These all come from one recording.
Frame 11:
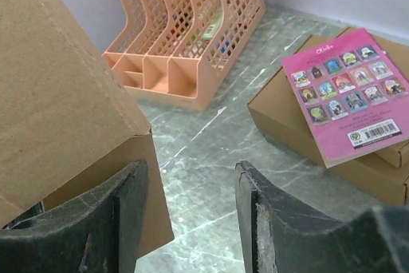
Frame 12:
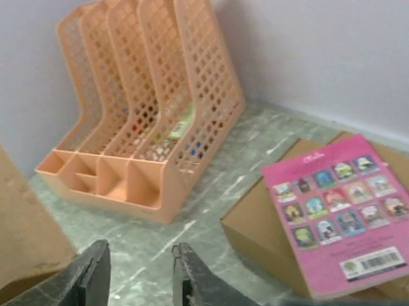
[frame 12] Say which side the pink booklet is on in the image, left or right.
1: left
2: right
2

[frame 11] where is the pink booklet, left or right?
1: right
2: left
1

